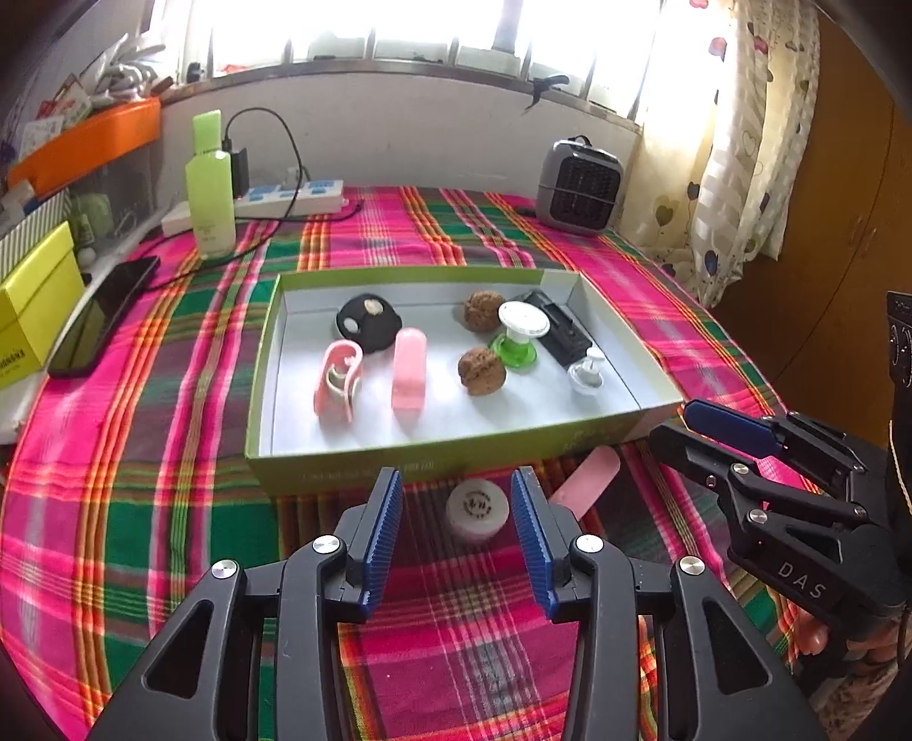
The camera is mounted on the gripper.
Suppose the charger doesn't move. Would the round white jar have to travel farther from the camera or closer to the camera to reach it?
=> farther
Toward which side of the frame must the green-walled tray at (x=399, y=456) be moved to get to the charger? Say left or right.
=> left
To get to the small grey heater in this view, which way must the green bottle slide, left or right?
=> right
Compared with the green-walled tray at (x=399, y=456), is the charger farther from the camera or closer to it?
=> farther
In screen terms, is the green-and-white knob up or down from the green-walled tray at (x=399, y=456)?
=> up
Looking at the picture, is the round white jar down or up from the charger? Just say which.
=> down
